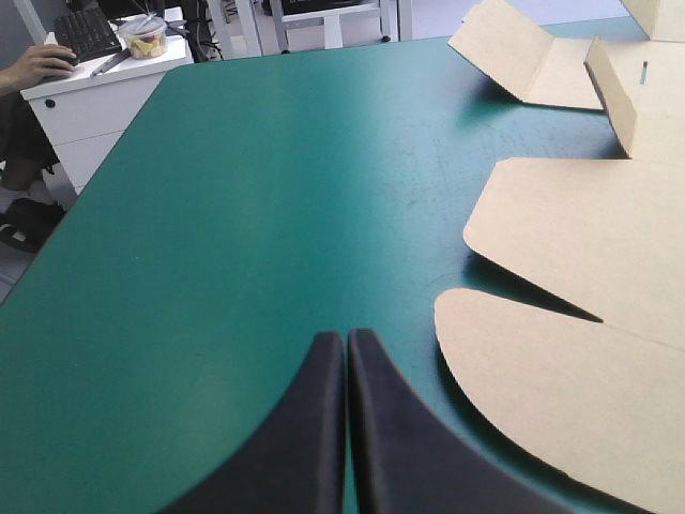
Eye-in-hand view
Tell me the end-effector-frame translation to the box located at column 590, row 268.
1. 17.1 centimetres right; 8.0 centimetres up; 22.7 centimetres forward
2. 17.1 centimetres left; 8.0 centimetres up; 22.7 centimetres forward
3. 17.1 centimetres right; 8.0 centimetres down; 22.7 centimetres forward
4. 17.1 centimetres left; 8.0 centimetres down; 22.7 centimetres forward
3. 17.1 centimetres right; 8.0 centimetres down; 22.7 centimetres forward
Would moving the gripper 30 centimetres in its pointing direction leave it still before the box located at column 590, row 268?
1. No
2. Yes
1. No
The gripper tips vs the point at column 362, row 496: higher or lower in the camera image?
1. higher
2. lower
1. higher
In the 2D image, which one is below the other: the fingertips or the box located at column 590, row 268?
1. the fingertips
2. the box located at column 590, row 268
1. the fingertips
